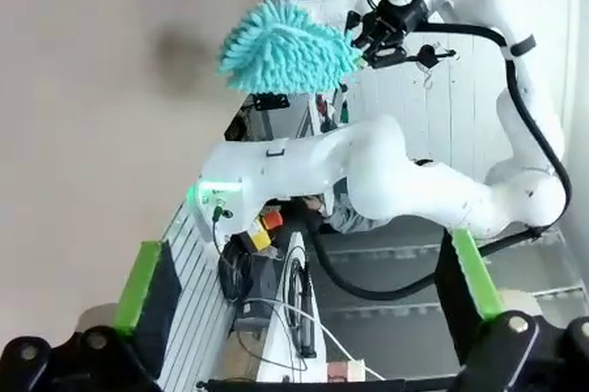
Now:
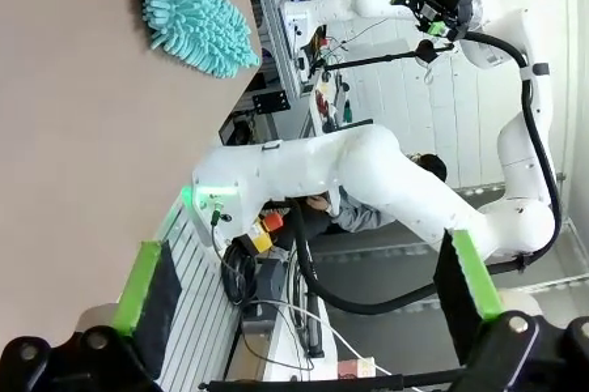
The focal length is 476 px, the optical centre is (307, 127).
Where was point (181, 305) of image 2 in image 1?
[179, 303]
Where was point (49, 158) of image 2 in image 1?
[64, 147]
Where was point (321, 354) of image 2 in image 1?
[313, 355]
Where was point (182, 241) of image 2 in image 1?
[182, 236]
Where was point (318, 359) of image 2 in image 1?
[311, 360]
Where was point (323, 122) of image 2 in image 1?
[322, 121]
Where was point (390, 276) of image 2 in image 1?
[378, 279]
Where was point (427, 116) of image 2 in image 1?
[422, 121]
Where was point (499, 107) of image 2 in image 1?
[495, 116]
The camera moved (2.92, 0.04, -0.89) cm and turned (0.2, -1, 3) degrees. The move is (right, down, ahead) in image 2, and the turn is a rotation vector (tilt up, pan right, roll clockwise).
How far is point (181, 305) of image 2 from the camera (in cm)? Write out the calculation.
Same point in image 1: (179, 303)
Lens distortion: too large to triangulate
Depth ≈ 77.6 cm
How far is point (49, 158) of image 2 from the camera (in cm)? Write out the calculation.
Same point in image 1: (64, 147)
Lens distortion: too large to triangulate
Depth ≈ 34.1 cm
